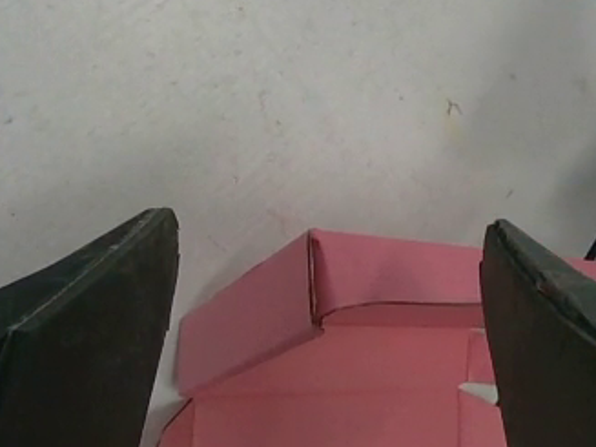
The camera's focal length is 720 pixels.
depth reading for pixel <458, 426>:
0.294m
pixel <197, 373> camera distance:
0.222m
pixel <458, 426> to pixel <296, 155> straight line:
0.128m
farther object (pixel <0, 92> | pixel <190, 35>):
Pixel <190, 35>
distance from camera to pixel <101, 201>:
0.229m
camera-to-pixel <128, 187> distance:
0.234m
point-to-point distance pixel <0, 92>–pixel <197, 373>:
0.102m
pixel <296, 155> distance from viewpoint:
0.268m
